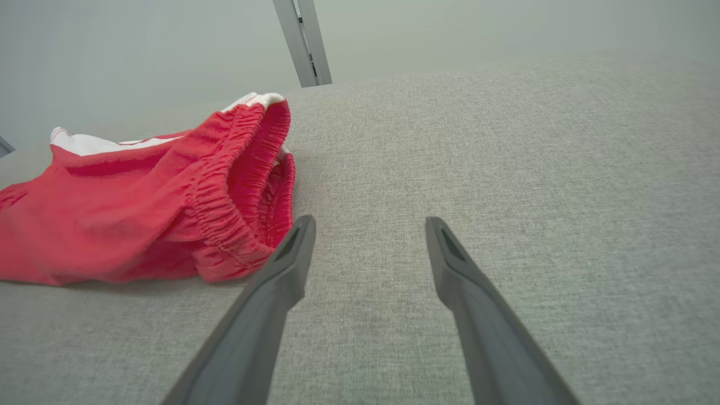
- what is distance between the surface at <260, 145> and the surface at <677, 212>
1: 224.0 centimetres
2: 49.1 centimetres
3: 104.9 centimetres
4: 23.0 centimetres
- 4: 23.0 centimetres
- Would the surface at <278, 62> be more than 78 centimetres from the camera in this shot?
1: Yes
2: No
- 2: No
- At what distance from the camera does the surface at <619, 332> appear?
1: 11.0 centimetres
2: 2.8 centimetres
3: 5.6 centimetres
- 1: 11.0 centimetres
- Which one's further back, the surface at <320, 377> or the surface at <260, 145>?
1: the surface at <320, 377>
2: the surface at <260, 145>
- 2: the surface at <260, 145>
